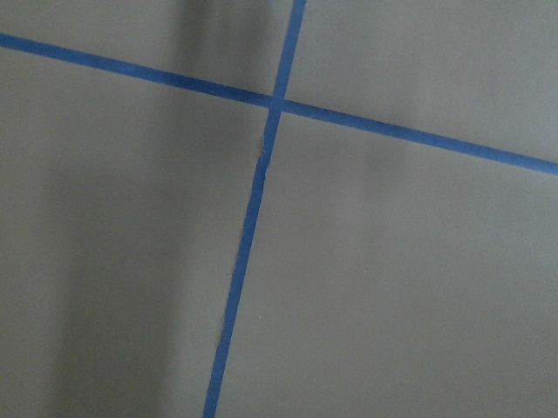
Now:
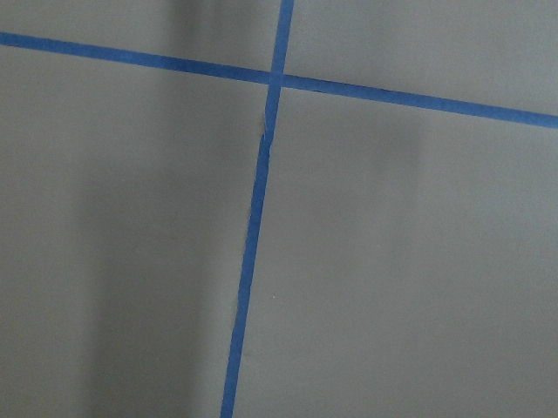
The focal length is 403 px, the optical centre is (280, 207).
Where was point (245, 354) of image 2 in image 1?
[228, 372]
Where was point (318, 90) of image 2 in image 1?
[317, 117]
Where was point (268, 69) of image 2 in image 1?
[270, 93]
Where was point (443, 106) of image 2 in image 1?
[435, 142]
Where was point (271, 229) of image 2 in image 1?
[262, 250]
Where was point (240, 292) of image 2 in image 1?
[227, 310]
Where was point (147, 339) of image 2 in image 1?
[130, 353]
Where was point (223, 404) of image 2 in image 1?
out of view
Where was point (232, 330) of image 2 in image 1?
[216, 348]
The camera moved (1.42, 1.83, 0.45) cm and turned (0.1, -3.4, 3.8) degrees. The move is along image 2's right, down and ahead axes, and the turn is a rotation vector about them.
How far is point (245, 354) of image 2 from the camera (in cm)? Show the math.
Same point in image 1: (228, 372)
Lens distortion: small
Without the rotation = (228, 372) rotated by (-0.1, 3.4, -3.8) degrees = (263, 374)
Shift in y = 374 − 354 = 20 px
Pixels from centre = 374 − 207 = 167 px
Depth = (focal length × move down − pixels from centre × move ahead) / shift = (403 × 1.83 − 167 × 0.45) / 20 = (737.49 − 75.15) / 20 = 662.34 / 20 = 33.1 cm
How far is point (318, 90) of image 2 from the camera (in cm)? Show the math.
Same point in image 1: (317, 117)
Lens distortion: small
Without the rotation = (317, 117) rotated by (-0.1, 3.4, -3.8) degrees = (335, 114)
Shift in y = 114 − 90 = 24 px
Pixels from centre = 114 − 207 = -93 px
Depth = (focal length × move down − pixels from centre × move ahead) / shift = (403 × 1.83 − (-93) × 0.45) / 24 = (737.49 − (-41.85)) / 24 = 779.34 / 24 = 32.5 cm
